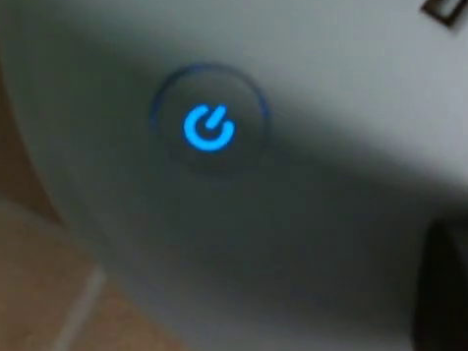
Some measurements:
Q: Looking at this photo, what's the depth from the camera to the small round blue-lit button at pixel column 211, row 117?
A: 12 cm
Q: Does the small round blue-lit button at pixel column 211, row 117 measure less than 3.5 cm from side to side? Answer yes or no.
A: Yes
